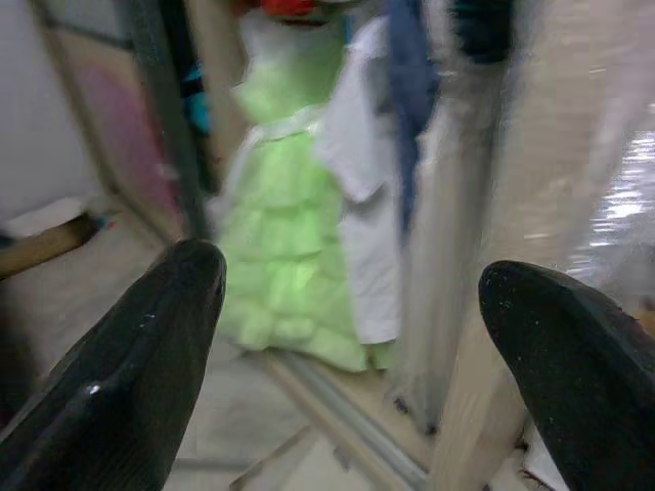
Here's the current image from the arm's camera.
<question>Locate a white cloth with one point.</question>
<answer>[362, 173]</answer>
